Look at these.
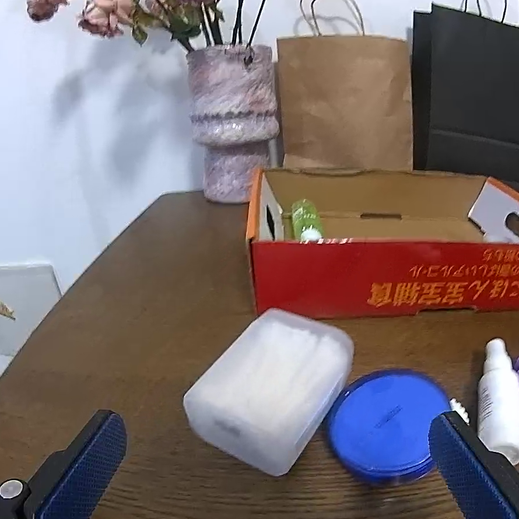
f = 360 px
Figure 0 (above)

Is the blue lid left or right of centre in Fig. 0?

Right

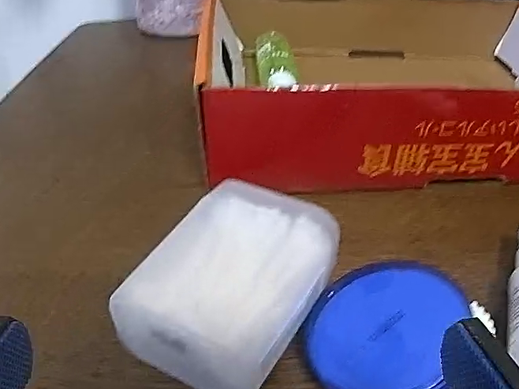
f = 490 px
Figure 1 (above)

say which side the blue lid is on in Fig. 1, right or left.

Right

